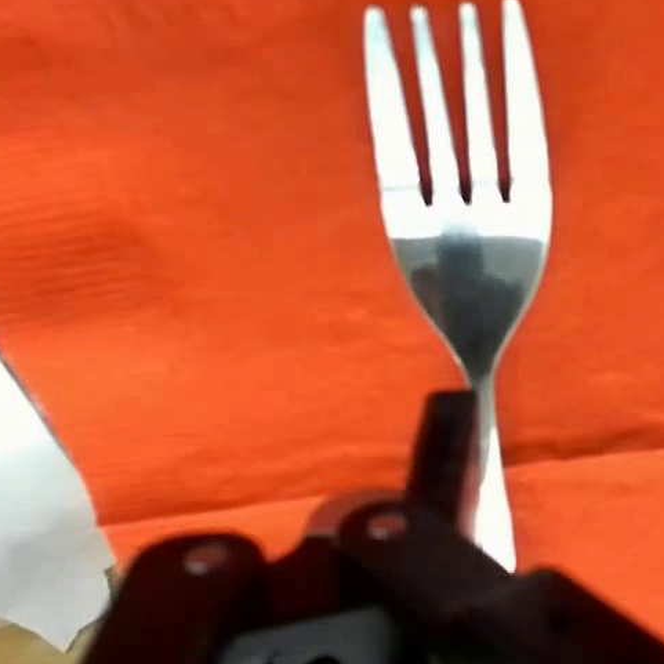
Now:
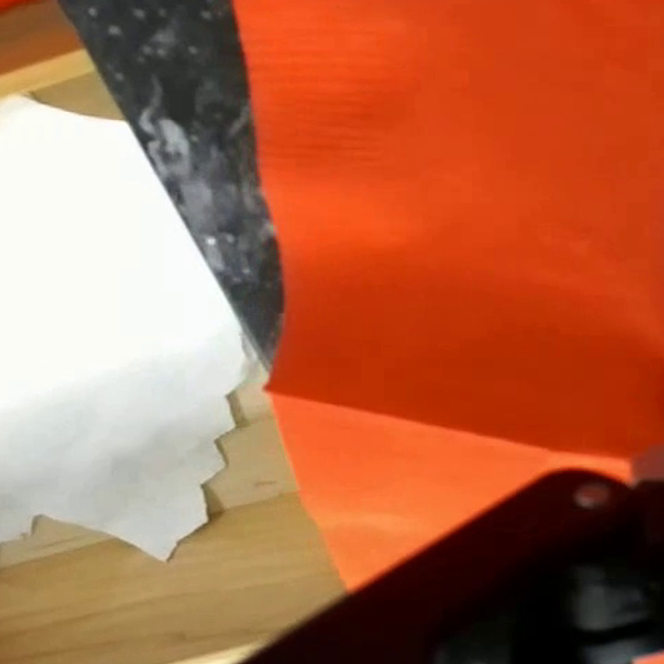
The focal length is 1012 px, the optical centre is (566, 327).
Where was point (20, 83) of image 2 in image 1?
out of view
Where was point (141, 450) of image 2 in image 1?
[40, 536]
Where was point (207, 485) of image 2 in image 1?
[111, 570]
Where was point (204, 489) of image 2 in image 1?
[108, 574]
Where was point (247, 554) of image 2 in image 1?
hidden
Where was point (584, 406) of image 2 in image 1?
hidden
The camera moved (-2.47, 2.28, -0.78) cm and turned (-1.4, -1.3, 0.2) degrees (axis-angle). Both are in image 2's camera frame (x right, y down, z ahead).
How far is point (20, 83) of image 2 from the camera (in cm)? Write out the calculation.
Same point in image 1: out of view, so can't triangulate
Depth ≈ 26.6 cm
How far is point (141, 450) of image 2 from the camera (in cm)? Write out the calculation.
Same point in image 1: (40, 536)
Lens distortion: small
With the camera's turn undone = (40, 536) rotated by (1.4, 1.3, -0.2) degrees = (72, 510)
Parallax in x = 72 - 141 = -69 px
Pixels from centre = 72 - 566 = -494 px
Depth = (focal length · move right - pixels from centre · move ahead) / parallax = (1012 · (-2.47) - (-494) · (-0.78)) / (-69) = (-2499.64 - 385.32) / (-69) = -2884.96 / (-69) = 41.8 cm
